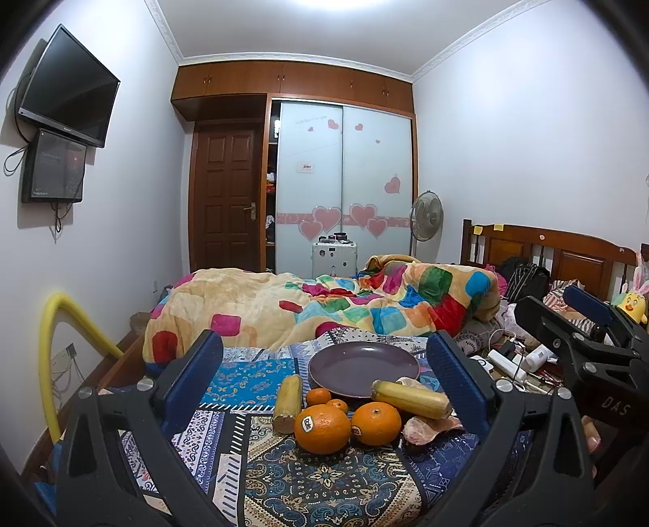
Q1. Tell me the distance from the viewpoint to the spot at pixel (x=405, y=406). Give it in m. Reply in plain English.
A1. 0.26 metres from the camera.

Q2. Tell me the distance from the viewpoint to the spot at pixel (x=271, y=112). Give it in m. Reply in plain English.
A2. 2.04 metres from the camera.

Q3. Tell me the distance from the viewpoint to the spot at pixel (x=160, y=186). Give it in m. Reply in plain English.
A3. 1.88 metres from the camera.

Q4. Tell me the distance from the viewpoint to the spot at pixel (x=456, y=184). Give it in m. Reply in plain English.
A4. 1.81 metres from the camera.

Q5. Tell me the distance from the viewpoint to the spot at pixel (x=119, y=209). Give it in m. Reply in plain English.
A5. 1.23 metres from the camera.

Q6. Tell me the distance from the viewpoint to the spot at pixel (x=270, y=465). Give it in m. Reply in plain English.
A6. 0.21 metres from the camera.

